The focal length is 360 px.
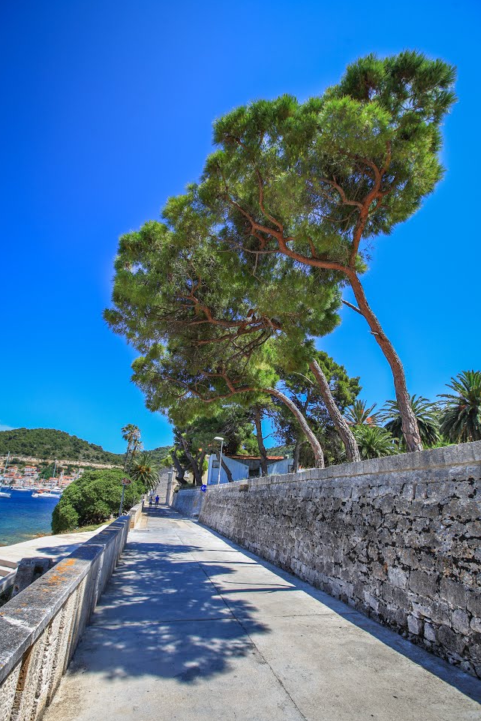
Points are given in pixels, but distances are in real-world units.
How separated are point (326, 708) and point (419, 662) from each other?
124 cm

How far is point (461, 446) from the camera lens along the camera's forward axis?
3.42 metres

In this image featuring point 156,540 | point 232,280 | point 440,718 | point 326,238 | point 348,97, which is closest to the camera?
point 440,718

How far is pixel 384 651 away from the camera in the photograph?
337cm

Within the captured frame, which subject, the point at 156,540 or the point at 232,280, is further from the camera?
the point at 156,540

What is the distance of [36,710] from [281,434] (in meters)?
21.0

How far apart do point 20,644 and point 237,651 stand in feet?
7.97

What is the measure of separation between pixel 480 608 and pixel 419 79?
647 cm

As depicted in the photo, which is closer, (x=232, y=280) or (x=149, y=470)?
(x=232, y=280)

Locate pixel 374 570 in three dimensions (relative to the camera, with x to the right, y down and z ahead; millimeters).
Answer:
(1598, 2507, 4271)

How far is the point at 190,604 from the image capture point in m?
4.55

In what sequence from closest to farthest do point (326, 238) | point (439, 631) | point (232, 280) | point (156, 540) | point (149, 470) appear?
1. point (439, 631)
2. point (326, 238)
3. point (232, 280)
4. point (156, 540)
5. point (149, 470)

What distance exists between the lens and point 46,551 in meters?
11.4

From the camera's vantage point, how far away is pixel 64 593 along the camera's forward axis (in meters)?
2.32

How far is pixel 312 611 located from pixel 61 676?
3.01 metres

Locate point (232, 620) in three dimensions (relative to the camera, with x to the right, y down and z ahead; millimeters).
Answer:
(-88, 2969, 4071)

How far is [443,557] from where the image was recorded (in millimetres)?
3353

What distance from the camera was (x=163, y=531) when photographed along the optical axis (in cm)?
1395

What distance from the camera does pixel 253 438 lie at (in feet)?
120

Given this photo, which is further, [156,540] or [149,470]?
[149,470]

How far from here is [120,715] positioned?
7.44 ft

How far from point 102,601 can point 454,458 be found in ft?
14.7

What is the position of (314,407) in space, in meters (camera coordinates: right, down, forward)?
(4.33, 2.77, 21.41)
